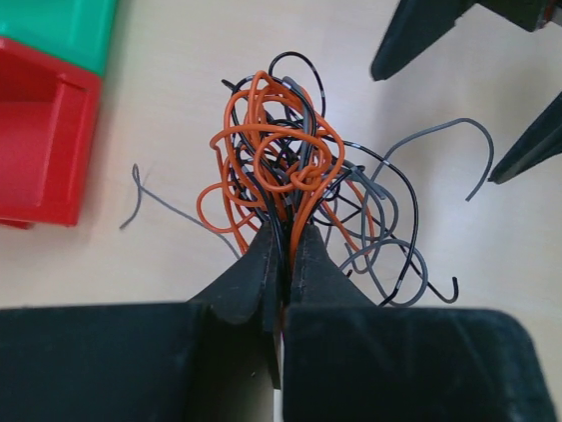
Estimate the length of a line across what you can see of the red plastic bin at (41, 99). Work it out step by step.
Actual size ≈ 12.1 cm
Opposite edges: (43, 53), (43, 222)
Apparent size = 222 − 53 = 169 px
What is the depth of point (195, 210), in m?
0.308
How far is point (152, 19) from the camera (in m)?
0.353
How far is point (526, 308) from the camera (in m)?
0.287
